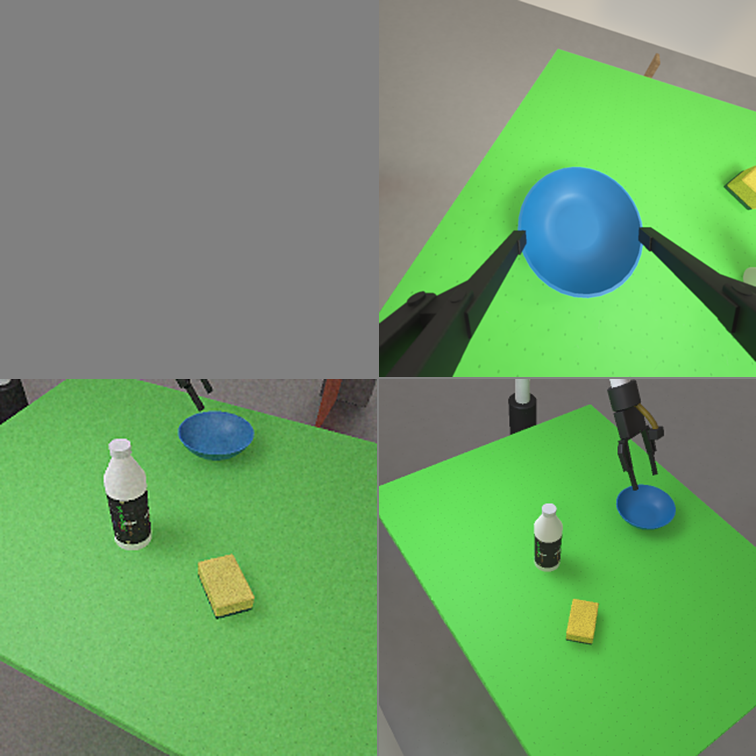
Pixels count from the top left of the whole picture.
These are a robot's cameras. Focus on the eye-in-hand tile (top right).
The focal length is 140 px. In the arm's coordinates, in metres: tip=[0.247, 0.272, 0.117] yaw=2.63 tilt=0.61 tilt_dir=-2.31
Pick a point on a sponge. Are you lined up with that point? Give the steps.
Sponge: at (744, 188)
Where the gripper would land if it went straight down: (566, 243)
Gap right in the image ≈ 0.335 m
Gap up in the image ≈ 0.091 m
Image right, in the arm's axes = (cos(yaw), sin(yaw)) = (cos(2.63), sin(2.63)) = (-0.872, 0.490)
Image up, in the arm's axes = (-sin(yaw), cos(yaw)) = (-0.490, -0.872)
Move = gap right * image right + gap up * image up = 0.335 * (-0.872, 0.490) + 0.091 * (-0.490, -0.872) = (-0.337, 0.085) m
Target = tip + move = (0.247, 0.272) + (-0.337, 0.085) = (-0.090, 0.357) m
Length of the move = sqrt((-0.337)^2 + 0.085^2) = 0.348 m
Lined up (within 0.02 m)? 0.348 >= 0.02, so no
